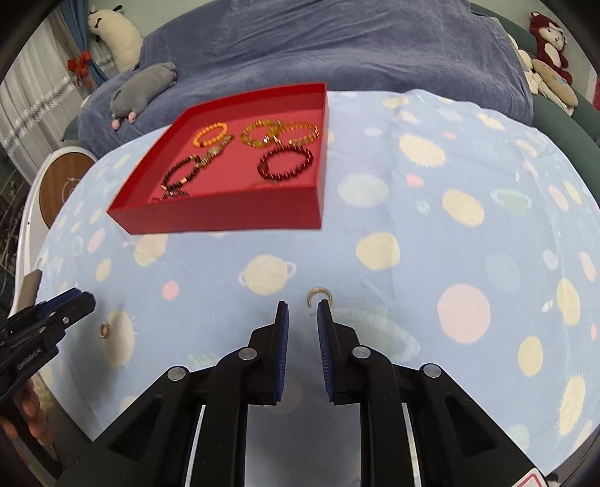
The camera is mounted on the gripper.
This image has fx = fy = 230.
- Give the 3D distance separating the point at (x=268, y=152) and the point at (x=365, y=183). [inches] Round it.
- about 5 in
- Range to the point at (x=365, y=183), in inches? Round it.
- about 8 in
- If I'm looking through this camera, how far away is the point at (x=344, y=259), in inches? Round it.
- about 7 in
- Give the depth of the point at (x=421, y=118) relative to the camera. [inches] Round it.
- about 11 in
- what depth is the point at (x=303, y=111) at
[inches] Round it.
- about 12 in
